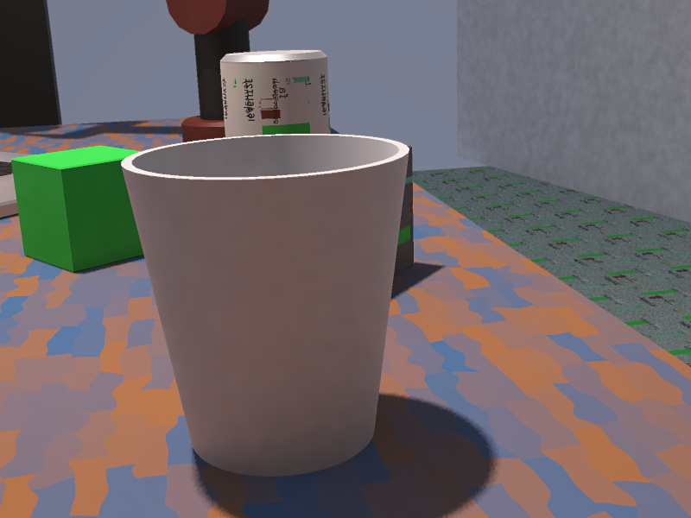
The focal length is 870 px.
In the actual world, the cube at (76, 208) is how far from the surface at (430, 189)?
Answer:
4.185 m
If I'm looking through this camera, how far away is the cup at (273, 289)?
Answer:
0.240 m
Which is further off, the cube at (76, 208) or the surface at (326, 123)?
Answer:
the surface at (326, 123)
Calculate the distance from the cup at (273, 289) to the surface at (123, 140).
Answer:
0.839 m
